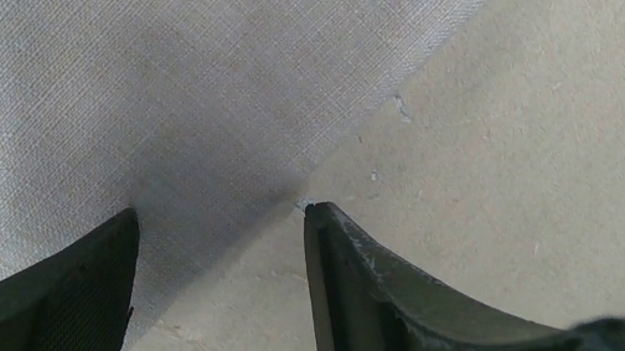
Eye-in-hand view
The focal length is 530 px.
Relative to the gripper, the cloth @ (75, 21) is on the left.
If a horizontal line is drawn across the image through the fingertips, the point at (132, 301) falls below it.
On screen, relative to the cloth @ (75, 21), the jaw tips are lower.
